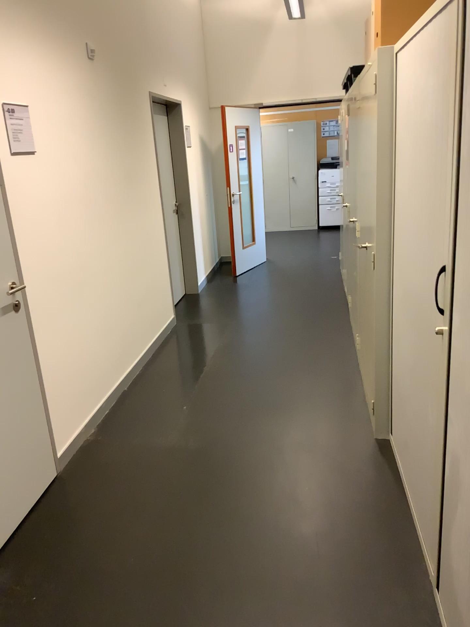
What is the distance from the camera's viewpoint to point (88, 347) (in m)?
3.06

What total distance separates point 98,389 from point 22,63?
183 centimetres

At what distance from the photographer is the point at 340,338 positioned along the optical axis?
4.25 metres

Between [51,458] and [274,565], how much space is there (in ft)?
4.10

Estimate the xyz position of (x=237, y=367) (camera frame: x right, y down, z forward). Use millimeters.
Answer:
(26, 447, 3826)

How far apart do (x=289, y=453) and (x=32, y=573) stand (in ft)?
4.24

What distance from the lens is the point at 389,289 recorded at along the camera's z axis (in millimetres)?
2520

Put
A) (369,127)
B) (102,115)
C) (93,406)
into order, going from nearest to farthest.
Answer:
(369,127) < (93,406) < (102,115)

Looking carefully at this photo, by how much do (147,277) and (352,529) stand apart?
263 cm

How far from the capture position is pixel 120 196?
3.61 m

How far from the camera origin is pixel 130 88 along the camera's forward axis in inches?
155

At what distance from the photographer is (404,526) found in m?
2.13

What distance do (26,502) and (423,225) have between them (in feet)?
6.60

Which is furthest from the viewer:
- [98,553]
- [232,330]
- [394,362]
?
[232,330]

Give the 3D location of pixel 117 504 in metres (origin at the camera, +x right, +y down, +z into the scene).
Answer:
(-0.53, 0.91, 2.38)

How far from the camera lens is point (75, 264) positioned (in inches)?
115

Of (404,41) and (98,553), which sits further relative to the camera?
(98,553)

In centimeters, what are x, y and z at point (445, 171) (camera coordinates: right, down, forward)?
(59, -38, 146)

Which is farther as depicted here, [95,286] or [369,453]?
[95,286]

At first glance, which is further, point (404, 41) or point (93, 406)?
point (93, 406)

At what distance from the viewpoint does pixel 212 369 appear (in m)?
3.81

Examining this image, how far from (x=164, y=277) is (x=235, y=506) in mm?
2782

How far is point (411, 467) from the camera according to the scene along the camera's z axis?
6.36ft
